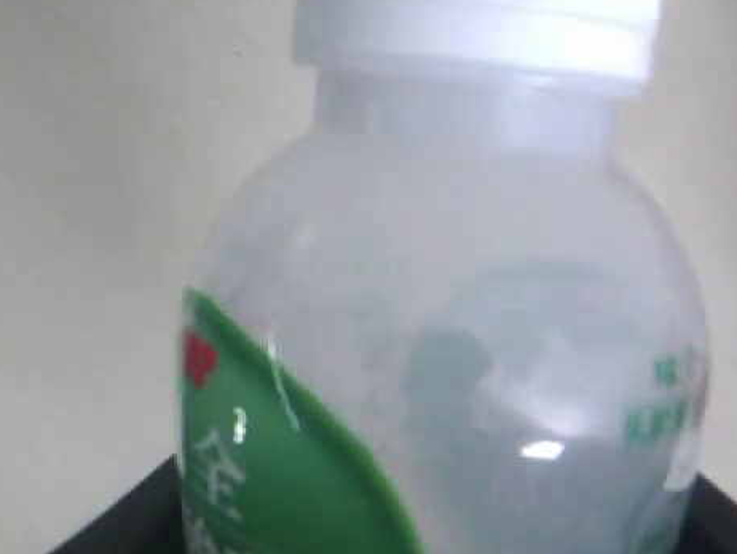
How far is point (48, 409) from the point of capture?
0.265m

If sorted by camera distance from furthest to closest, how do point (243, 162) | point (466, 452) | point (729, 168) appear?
point (243, 162)
point (729, 168)
point (466, 452)

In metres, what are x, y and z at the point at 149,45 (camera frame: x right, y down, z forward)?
(-0.065, -0.069, 0.241)

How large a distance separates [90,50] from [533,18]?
0.672ft

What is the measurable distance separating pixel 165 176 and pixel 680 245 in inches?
6.10

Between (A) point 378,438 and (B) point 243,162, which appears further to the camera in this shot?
(B) point 243,162

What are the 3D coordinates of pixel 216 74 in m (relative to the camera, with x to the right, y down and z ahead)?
(-0.045, -0.060, 0.239)

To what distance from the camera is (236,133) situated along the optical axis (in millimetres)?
240

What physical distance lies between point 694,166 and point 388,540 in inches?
7.29

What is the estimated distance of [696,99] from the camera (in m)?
0.215

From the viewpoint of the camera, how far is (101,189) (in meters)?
0.251

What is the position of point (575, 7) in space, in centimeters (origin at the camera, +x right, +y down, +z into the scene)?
(1.9, -2.5, 7.1)

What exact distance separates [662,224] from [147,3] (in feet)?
0.537

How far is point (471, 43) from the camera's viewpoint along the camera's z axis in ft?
0.233

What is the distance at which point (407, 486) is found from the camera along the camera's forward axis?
6.5 cm

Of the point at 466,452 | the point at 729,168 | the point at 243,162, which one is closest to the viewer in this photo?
the point at 466,452

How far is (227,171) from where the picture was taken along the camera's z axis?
0.796 feet

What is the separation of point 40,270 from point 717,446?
0.215 metres

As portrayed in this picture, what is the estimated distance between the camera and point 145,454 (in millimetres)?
261

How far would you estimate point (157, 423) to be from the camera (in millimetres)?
259

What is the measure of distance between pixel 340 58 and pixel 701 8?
17.2cm

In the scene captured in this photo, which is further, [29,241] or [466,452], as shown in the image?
[29,241]
